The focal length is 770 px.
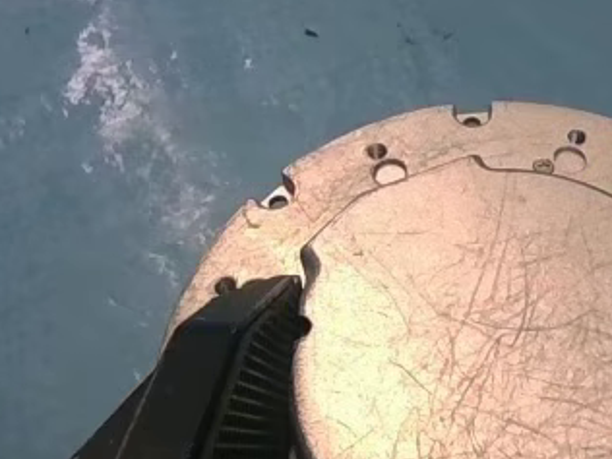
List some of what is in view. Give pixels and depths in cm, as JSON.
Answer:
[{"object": "lid", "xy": [514, 368], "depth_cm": 9.1}]

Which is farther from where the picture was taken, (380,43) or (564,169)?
(380,43)

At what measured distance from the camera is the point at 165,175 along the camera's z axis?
0.656 feet

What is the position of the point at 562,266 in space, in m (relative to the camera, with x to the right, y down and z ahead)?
(0.034, 0.005, 0.099)

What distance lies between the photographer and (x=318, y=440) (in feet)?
0.30

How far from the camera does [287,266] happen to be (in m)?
0.11

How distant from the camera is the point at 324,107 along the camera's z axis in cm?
21.1

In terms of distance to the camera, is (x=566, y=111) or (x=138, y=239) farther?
(x=138, y=239)

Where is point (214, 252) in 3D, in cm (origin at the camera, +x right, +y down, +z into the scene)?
(-1.3, 0.3, 11.7)

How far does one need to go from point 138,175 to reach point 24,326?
1.83 inches

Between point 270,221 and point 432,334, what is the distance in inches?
1.34

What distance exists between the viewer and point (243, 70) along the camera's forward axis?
0.732ft

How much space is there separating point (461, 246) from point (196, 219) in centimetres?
9.8

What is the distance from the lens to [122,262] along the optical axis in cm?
18.4

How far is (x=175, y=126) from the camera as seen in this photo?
21.1cm

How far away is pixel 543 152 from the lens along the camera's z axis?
118 mm

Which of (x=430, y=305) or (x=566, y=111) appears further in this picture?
(x=566, y=111)

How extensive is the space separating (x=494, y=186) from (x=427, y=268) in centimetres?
1.7
